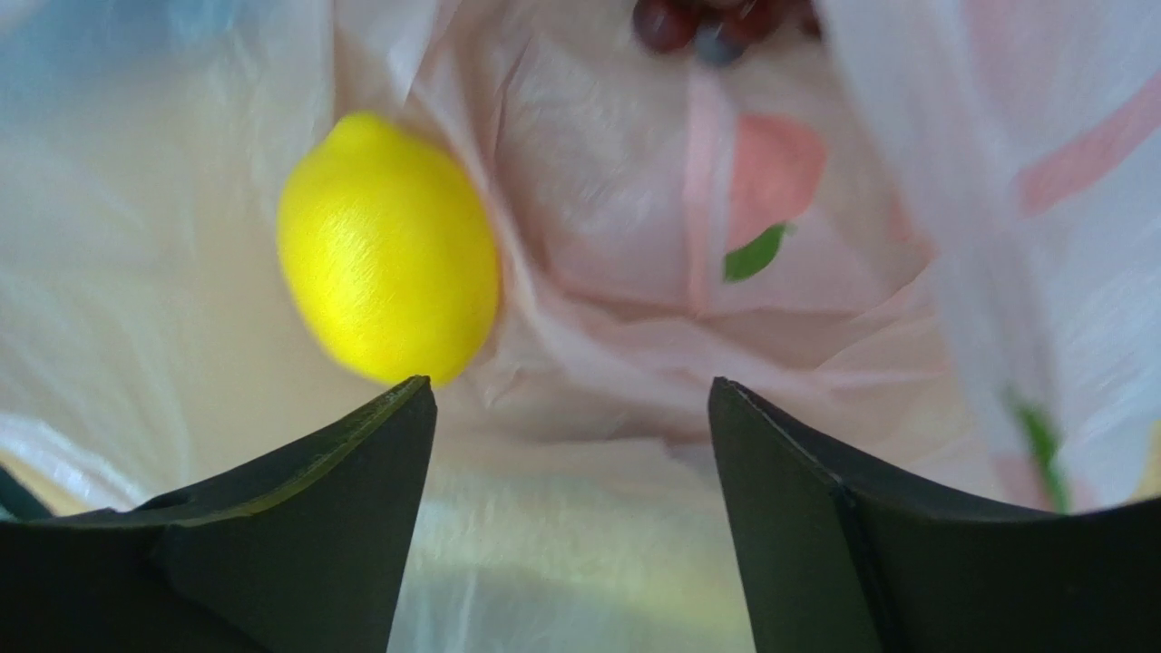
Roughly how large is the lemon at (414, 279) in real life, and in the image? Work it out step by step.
True size: about 7.4 cm
Edges: (298, 163), (481, 346)
Size in the image = sqrt((481 - 298)^2 + (346 - 163)^2) = 259 px
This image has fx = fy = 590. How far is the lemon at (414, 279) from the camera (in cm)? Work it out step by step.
Depth = focal length * true size / size in the image = 590 * 7.4 / 259 = 16.9 cm
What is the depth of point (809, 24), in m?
0.200
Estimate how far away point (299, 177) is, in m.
0.164
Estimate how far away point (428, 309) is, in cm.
16.7
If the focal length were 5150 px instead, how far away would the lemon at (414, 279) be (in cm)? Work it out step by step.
Depth = focal length * true size / size in the image = 5150 * 7.4 / 259 = 147.1 cm
